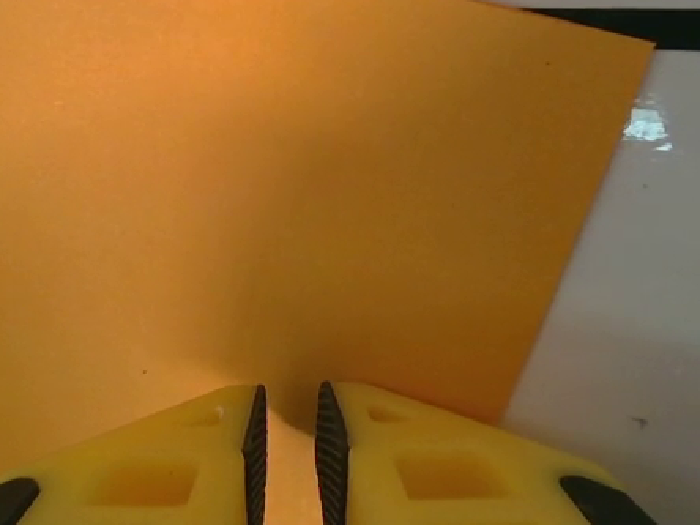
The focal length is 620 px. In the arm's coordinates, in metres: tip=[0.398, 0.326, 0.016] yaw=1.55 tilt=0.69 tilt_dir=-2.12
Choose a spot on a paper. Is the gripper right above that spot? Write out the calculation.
Paper: at (191, 163)
Going straight down, the gripper lands at: (301, 411)
Gap right in the picture ≈ -0.018 m
Gap up in the picture ≈ 0.038 m
Picture right, in the arm's axes = (cos(yaw), sin(yaw)) = (cos(1.55), sin(1.55)) = (0.021, 1.000)
Picture up, in the arm's axes = (-sin(yaw), cos(yaw)) = (-1.000, 0.021)
Move = gap right × picture right + gap up × picture up = -0.018 × (0.021, 1.000) + 0.038 × (-1.000, 0.021) = (-0.038, -0.017) m
New position = tip + move = (0.398, 0.326) + (-0.038, -0.017) = (0.360, 0.309) m
Distance to move = √((-0.038)² + (-0.017)²) = 0.042 m
Lined up (within 0.02 m)? 0.042 ≥ 0.02, so no
